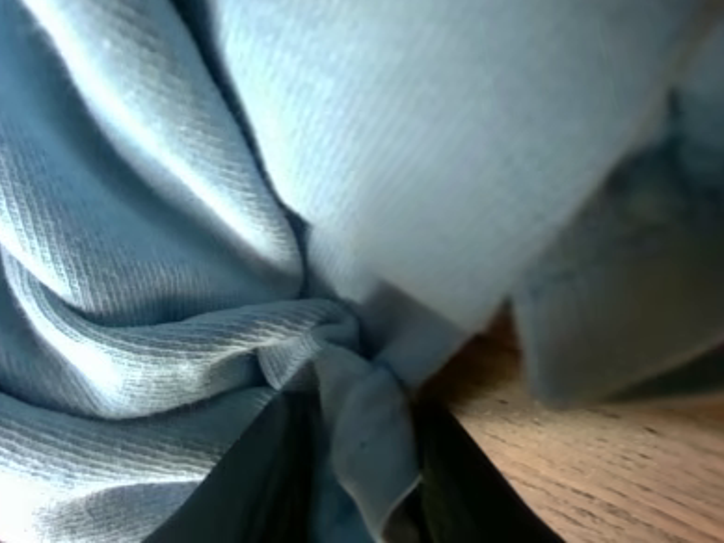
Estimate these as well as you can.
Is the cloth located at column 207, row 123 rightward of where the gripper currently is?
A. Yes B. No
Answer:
B. No
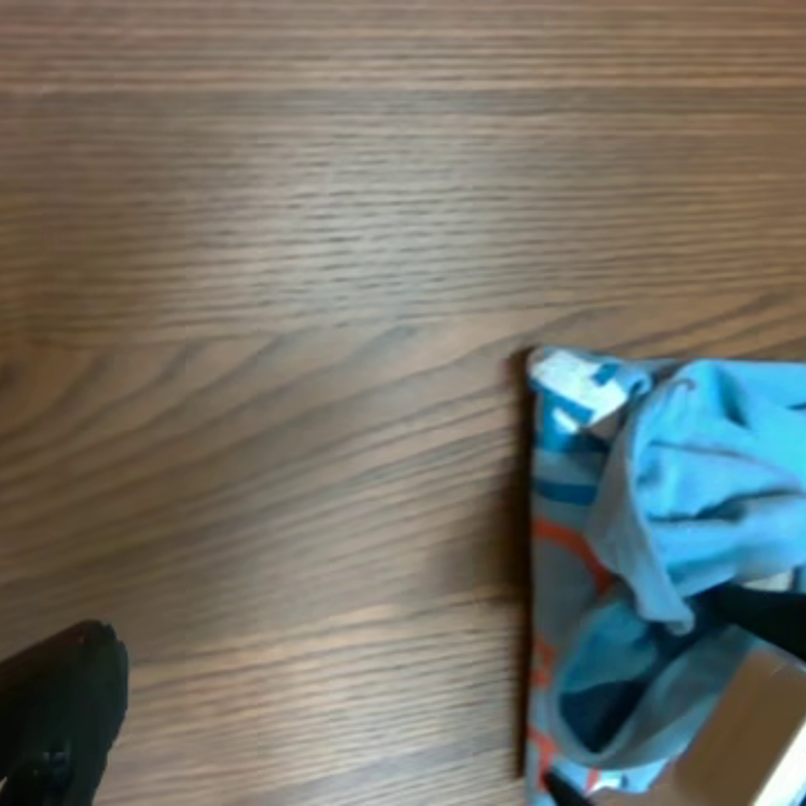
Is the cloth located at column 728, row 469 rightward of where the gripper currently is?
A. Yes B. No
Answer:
A. Yes
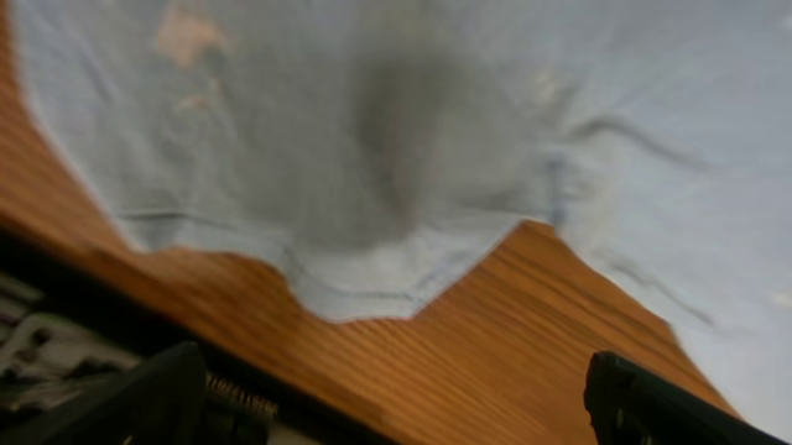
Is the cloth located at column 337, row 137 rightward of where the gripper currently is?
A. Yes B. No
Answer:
B. No
